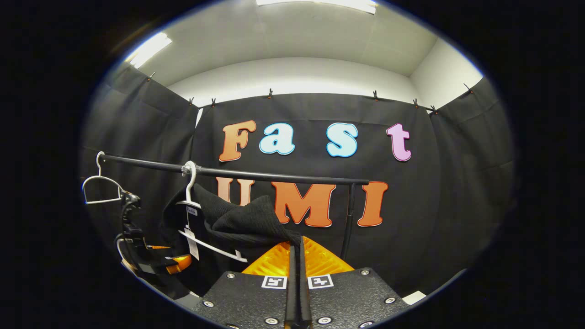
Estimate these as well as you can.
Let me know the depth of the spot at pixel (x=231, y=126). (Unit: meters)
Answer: 1.052
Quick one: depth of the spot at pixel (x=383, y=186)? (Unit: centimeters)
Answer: 77.7
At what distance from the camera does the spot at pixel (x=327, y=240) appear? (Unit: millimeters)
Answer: 807
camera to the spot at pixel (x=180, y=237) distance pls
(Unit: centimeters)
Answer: 27.5
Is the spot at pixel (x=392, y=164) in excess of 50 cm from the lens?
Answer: Yes
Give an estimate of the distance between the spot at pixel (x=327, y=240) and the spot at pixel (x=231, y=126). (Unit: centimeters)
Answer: 117.3
